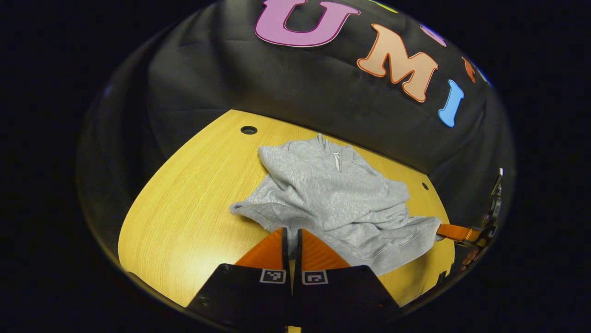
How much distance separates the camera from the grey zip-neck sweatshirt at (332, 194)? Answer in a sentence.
The camera is 28.8 cm from the grey zip-neck sweatshirt at (332, 194).

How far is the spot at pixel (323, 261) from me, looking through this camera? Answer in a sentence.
It's roughly 8.5 cm from the lens.

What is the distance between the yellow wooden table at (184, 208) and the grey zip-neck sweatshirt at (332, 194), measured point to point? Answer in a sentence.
It's about 28.8 cm.

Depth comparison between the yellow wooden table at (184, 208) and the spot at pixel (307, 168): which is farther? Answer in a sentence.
The spot at pixel (307, 168) lies farther out.

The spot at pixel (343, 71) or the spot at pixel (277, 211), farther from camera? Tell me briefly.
The spot at pixel (343, 71), I'd say.

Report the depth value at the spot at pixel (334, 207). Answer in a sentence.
The spot at pixel (334, 207) sits about 27.0 cm away.

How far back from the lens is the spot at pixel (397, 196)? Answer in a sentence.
It's roughly 33.4 cm from the lens.

